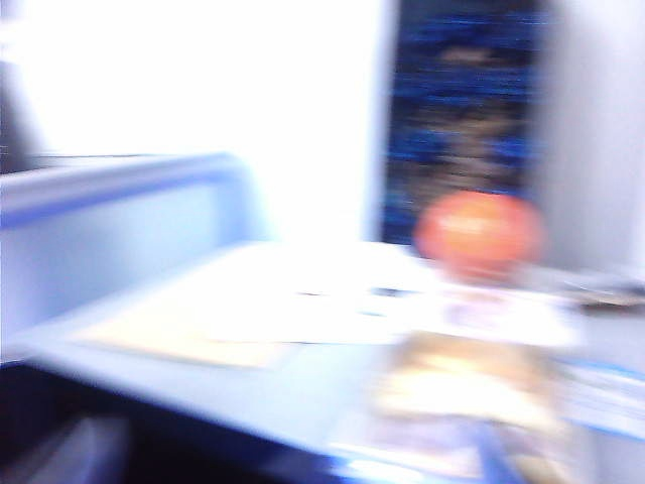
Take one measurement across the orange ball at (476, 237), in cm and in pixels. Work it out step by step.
Real size ≈ 7.0 cm
Edge pixels: (472, 277), (481, 192)
Size in the image = sqrt((481 - 472)^2 + (277 - 192)^2) = 85 px
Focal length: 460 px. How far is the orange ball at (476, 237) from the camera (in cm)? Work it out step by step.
Depth = focal length * real size / size in the image = 460 * 7.0 / 85 = 37.9 cm
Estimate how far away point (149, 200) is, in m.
0.653
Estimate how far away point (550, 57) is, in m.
0.633
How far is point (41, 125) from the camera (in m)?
1.046
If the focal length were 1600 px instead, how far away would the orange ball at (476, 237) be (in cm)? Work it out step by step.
Depth = focal length * real size / size in the image = 1600 * 7.0 / 85 = 131.8 cm
